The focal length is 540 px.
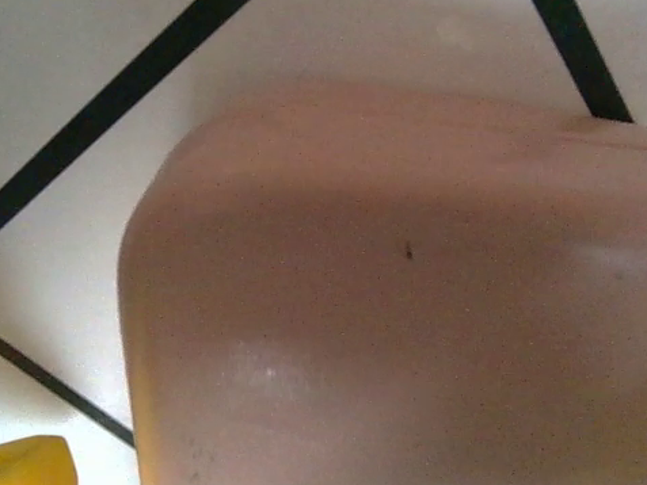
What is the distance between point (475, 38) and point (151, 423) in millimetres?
58

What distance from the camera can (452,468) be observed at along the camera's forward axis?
0.196ft

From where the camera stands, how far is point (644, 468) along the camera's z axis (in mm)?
59

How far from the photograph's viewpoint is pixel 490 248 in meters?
0.046

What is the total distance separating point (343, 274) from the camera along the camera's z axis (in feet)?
0.157

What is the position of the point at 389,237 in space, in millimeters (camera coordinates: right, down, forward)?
(6, 0, 46)

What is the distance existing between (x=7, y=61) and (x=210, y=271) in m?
0.044

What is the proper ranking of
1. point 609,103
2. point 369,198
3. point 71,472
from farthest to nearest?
point 71,472
point 609,103
point 369,198

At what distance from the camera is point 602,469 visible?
0.059 m

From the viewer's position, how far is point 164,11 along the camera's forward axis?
64 mm

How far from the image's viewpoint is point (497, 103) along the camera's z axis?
0.223 feet

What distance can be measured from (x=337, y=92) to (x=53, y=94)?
3.7 cm

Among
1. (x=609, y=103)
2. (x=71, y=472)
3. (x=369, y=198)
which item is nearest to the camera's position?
(x=369, y=198)

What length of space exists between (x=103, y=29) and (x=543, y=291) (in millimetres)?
58

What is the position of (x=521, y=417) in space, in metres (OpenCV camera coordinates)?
(0.021, 0.018, 0.055)

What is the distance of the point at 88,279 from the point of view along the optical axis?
0.279 feet

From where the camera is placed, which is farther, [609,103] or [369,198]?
[609,103]

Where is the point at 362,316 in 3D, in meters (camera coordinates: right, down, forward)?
(0.004, 0.007, 0.050)

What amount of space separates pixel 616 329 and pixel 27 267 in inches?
3.23

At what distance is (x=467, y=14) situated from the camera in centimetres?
6.3

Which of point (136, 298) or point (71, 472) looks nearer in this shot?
point (136, 298)

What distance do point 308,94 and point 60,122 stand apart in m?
0.034
